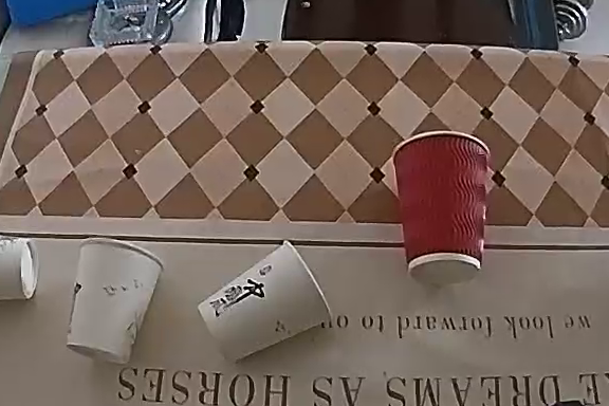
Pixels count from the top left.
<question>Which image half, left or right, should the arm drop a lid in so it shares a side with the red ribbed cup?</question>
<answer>right</answer>
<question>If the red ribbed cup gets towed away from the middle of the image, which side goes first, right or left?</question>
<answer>right</answer>
